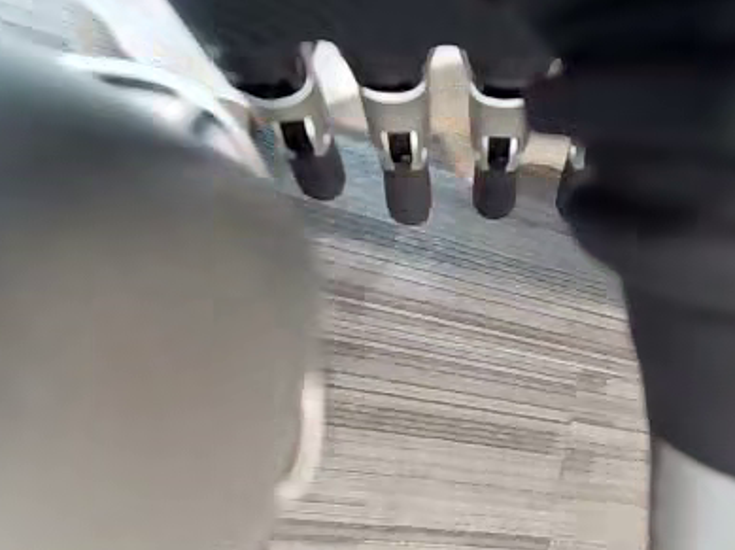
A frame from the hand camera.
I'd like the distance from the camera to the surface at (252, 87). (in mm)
149 millimetres
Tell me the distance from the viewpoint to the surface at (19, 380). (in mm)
151 millimetres
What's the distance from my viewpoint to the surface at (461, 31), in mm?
86 millimetres
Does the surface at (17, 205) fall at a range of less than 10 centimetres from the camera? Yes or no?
No
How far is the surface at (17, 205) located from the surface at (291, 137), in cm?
7 centimetres
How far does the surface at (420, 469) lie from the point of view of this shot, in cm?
59 centimetres
